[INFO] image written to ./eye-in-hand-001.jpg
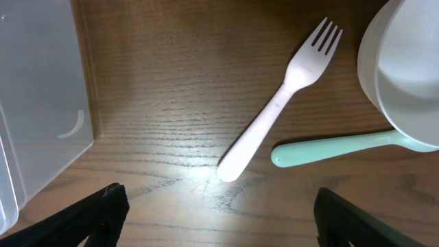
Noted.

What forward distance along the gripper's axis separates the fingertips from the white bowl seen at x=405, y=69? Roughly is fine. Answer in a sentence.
Projected onto the approach axis, the distance from the fingertips to the white bowl seen at x=405, y=69 comes to 10 centimetres.
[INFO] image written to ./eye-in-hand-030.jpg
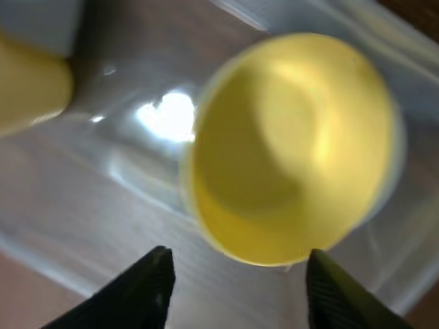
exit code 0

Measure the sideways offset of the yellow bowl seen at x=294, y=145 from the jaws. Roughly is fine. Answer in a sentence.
The side-to-side move that centers the gripper on the yellow bowl seen at x=294, y=145 is 4 centimetres to the right.
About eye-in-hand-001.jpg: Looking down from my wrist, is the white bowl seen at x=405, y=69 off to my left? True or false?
false
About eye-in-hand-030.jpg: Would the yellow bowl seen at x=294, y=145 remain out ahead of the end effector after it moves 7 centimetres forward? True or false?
true
